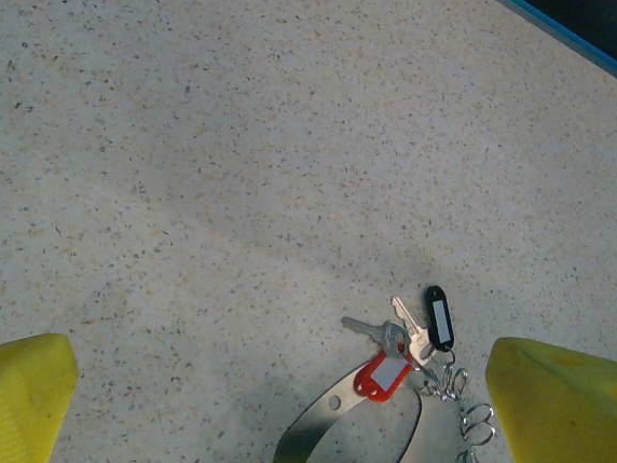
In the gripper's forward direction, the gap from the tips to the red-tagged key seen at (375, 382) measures 13.2 centimetres.
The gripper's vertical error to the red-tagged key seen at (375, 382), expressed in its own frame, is 16.5 centimetres down.
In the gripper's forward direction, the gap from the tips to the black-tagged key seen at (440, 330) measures 16.6 centimetres.
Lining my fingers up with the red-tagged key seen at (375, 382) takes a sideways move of 6.6 centimetres right.
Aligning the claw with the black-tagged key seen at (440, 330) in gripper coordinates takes 11.8 centimetres right and 15.1 centimetres down.
